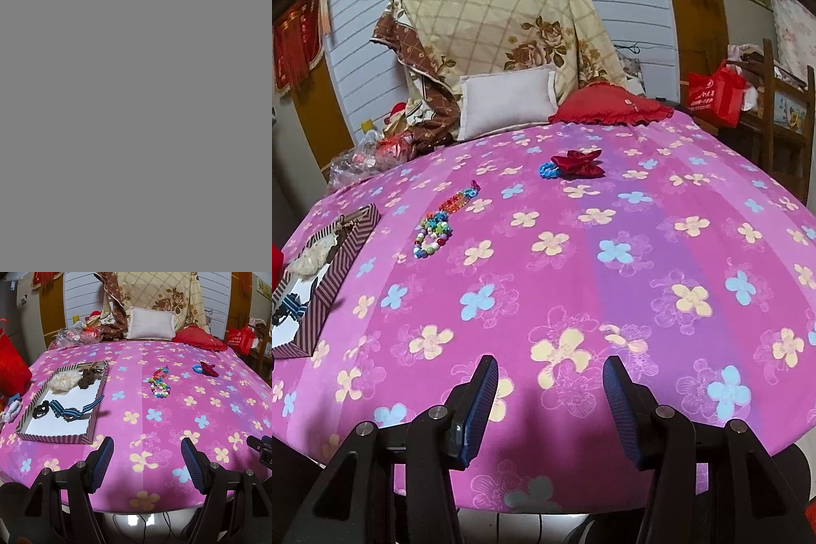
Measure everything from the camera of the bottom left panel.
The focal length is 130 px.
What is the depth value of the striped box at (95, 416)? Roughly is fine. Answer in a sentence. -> Its depth is about 28 cm.
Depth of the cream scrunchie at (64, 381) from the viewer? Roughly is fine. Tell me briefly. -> Approximately 37 cm.
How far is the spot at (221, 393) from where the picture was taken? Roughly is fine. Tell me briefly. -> Estimated at 35 cm.
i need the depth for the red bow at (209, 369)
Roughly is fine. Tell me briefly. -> 43 cm or so.
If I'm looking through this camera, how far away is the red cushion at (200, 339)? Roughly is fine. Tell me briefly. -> 73 cm from the camera.
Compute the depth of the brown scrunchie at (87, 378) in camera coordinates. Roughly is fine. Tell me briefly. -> Roughly 38 cm.
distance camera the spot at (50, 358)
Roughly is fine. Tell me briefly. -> 63 cm from the camera.
